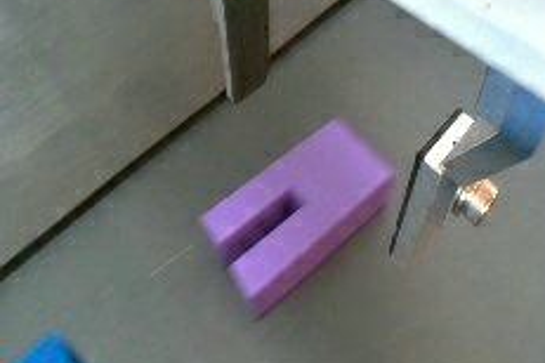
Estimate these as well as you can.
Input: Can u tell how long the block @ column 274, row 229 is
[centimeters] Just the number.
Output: 10.3
